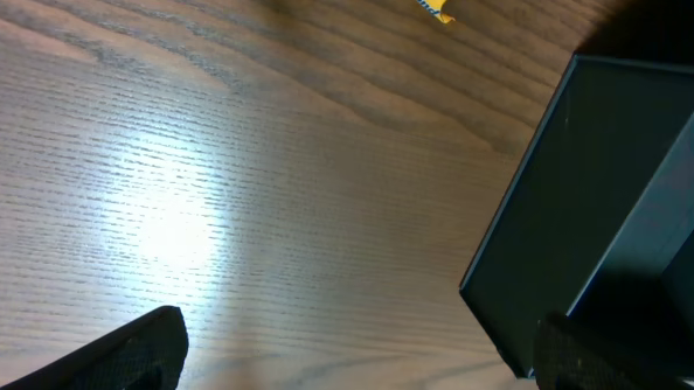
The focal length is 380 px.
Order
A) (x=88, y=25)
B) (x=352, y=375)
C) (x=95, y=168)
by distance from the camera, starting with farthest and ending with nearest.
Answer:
(x=352, y=375) > (x=95, y=168) > (x=88, y=25)

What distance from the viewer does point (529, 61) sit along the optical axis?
220 mm

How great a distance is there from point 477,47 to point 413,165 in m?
0.076

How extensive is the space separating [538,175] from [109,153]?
0.813ft

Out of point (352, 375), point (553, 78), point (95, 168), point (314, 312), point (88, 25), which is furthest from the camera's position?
point (352, 375)

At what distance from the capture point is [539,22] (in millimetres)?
211

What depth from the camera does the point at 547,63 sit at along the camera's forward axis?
0.730ft

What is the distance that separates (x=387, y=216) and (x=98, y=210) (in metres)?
0.166

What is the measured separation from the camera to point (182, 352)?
0.098 m

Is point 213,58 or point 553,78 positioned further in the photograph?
point 553,78

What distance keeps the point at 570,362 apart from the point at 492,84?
180 mm

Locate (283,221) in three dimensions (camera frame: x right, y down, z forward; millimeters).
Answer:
(-39, 16, 234)

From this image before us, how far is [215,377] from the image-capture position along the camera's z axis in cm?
27.9

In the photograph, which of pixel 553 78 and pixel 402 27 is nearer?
pixel 402 27

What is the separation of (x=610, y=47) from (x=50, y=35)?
0.299 metres

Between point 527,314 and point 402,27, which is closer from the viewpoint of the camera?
point 402,27

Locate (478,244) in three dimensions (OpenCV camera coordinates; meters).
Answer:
(0.096, 0.036, 0.274)

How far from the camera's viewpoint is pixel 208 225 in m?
0.225

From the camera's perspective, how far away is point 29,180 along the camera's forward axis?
19.5cm

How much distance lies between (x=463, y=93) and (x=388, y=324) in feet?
0.580

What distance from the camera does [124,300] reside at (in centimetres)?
23.6

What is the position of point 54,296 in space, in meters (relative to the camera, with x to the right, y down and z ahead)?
(-0.171, 0.059, 0.225)

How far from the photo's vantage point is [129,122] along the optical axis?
0.192m
